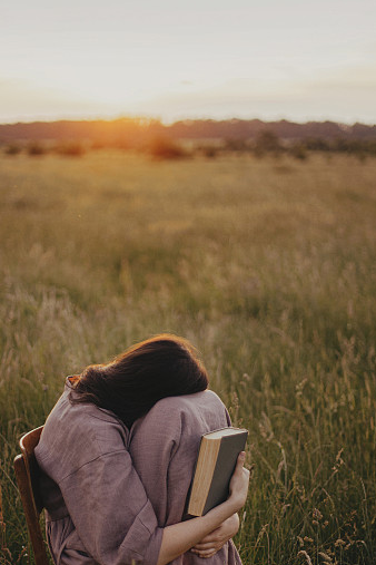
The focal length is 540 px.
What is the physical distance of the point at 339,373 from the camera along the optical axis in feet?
14.9

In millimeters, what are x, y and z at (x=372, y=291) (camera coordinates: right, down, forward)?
(2098, 116, 6376)

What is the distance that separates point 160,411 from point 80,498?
39cm

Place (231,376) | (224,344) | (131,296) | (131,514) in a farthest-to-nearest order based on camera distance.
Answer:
(131,296), (224,344), (231,376), (131,514)

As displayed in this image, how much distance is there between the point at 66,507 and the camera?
1940mm

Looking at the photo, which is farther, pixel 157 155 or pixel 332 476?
pixel 157 155

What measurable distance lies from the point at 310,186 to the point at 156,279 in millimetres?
13682

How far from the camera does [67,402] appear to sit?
73.8 inches

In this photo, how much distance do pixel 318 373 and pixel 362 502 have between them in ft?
5.33

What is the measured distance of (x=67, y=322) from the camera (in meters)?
4.73

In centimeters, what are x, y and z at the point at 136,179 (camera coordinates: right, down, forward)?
(-234, -452, 2468)

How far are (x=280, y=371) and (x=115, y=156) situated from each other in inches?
1913

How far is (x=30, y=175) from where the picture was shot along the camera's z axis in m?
22.6

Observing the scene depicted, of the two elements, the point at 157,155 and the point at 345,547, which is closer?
the point at 345,547

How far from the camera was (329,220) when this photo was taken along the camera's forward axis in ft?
38.5

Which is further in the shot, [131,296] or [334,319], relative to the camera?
[131,296]

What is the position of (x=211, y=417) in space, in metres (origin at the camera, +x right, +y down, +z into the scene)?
(0.09, 0.50, 1.99)

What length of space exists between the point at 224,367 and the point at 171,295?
2729mm

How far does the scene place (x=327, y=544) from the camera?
8.51 ft

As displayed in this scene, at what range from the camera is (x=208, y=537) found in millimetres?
1841

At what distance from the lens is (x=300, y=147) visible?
184 feet

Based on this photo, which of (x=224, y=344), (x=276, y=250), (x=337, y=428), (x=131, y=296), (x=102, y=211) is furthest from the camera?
(x=102, y=211)

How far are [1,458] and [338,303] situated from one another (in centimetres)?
395
